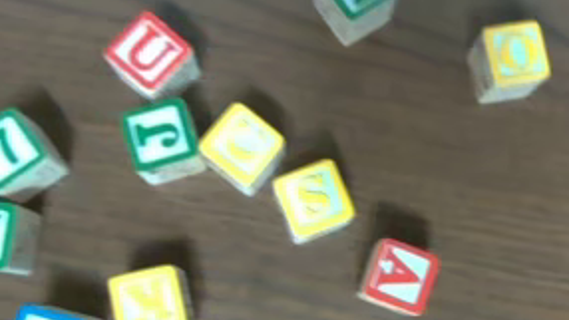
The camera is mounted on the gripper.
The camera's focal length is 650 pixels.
- the red-rimmed cube at x=400, y=273 width across: 31 mm
